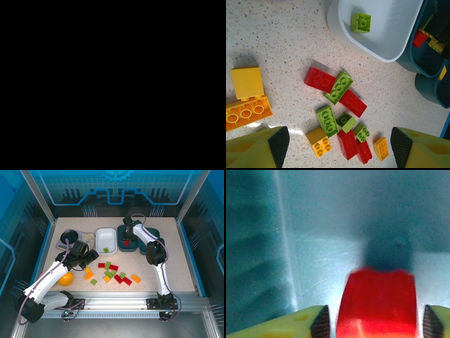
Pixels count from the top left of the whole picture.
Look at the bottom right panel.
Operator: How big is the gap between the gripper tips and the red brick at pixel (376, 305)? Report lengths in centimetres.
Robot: Estimated at 0.9 centimetres.
